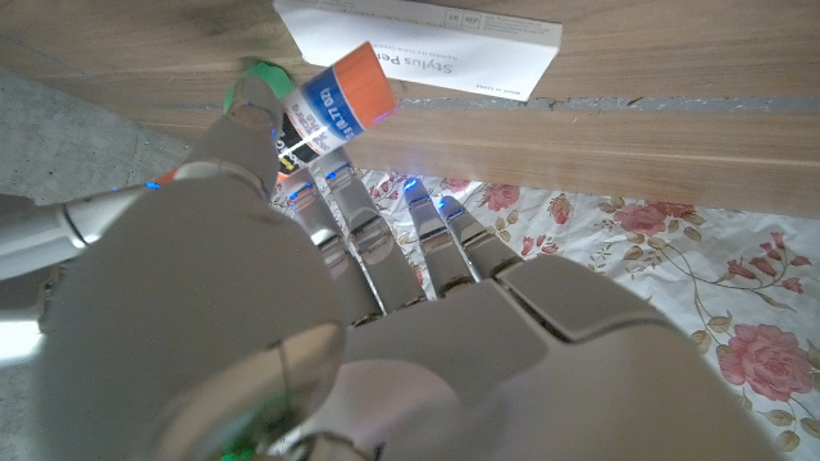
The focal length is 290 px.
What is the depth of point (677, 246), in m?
0.40
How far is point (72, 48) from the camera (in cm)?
36.6
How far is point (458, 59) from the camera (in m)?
0.20
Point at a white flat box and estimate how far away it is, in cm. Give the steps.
Pixel: (423, 37)
Opposite edges: (284, 23), (549, 63)
Span in the image = √((549 − 284)² + (63 − 23)²) = 268 px
Physical span ≈ 18.4 cm
Depth = focal length × physical span / span in the image = 290 × 18.4 / 268 = 19.9 cm
